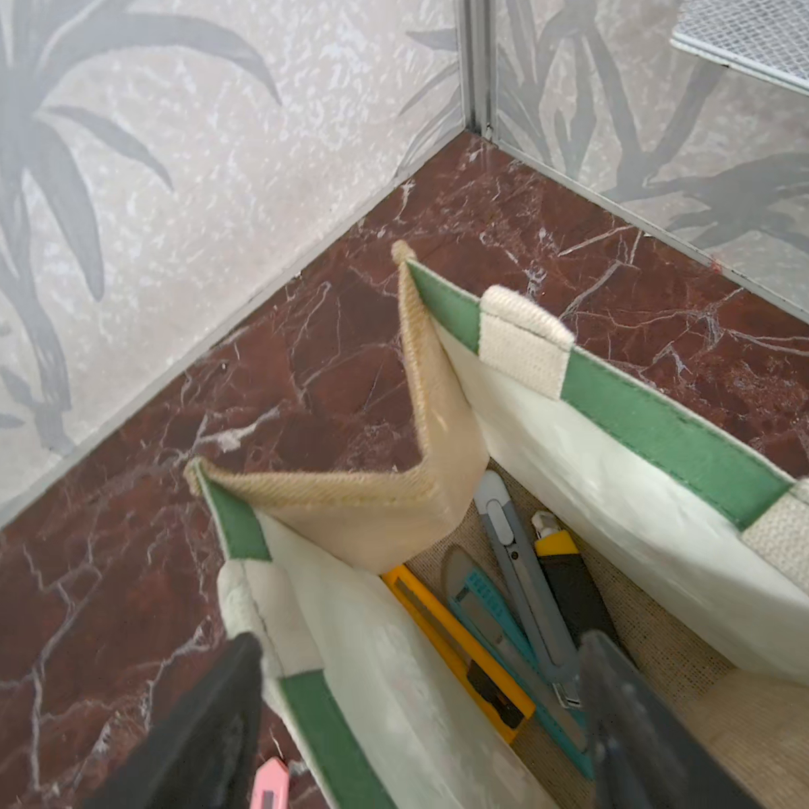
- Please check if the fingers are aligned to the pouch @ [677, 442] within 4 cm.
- Nope.
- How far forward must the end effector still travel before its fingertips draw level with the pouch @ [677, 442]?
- About 3 in.
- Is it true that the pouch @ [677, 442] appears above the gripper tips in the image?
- Yep.
